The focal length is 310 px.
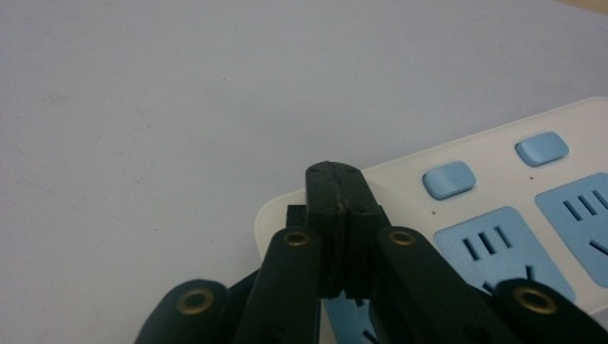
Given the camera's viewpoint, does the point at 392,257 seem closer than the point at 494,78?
Yes

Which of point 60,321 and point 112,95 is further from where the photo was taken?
point 112,95

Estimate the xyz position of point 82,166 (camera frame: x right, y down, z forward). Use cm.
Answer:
(-11.0, -0.2, 15.4)

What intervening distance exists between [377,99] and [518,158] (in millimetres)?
77

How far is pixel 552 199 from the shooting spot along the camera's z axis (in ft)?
0.37

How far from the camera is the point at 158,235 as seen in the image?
0.451 feet

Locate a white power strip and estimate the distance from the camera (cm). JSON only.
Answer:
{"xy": [502, 185], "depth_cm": 11.5}

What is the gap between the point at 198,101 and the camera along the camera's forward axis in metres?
0.17

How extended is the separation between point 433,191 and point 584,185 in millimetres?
57

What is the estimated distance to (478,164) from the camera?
0.392ft

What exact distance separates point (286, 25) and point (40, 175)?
16.2cm

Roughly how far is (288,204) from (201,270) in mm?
57

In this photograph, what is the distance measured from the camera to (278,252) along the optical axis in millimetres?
67

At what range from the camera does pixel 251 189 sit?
0.486 feet

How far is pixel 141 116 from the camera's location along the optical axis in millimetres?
169

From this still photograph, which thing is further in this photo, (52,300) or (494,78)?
(494,78)

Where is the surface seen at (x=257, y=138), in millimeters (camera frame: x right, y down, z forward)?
(-24, -17, 162)

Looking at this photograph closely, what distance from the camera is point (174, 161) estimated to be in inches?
6.12
